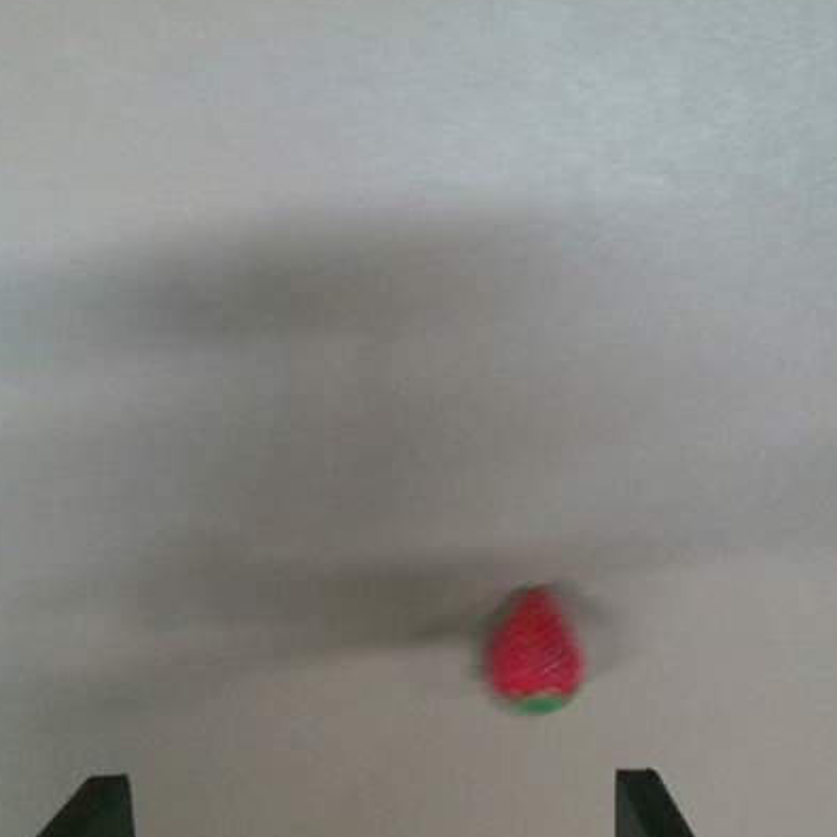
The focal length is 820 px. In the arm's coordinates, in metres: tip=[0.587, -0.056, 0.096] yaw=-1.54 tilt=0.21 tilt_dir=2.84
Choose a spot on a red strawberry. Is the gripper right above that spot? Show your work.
Red strawberry: at (537, 660)
Spot straight below the gripper: (415, 570)
Offset right in the picture ~ 0.038 m
Offset up in the picture ~ -0.019 m
Picture right, in the arm's axes = (cos(yaw), sin(yaw)) = (cos(-1.54), sin(-1.54)) = (0.031, -1.000)
Picture up, in the arm's axes = (-sin(yaw), cos(yaw)) = (1.000, 0.031)
Move = offset right * picture right + offset up * picture up = 0.038 * (0.031, -1.000) + (-0.019) * (1.000, 0.031) = (-0.018, -0.039) m
New position = tip + move = (0.587, -0.056) + (-0.018, -0.039) = (0.569, -0.095) m
Distance to move = sqrt((-0.018)**2 + (-0.039)**2) = 0.043 m
Lined up (within 0.02 m)? 0.043 >= 0.02, so no
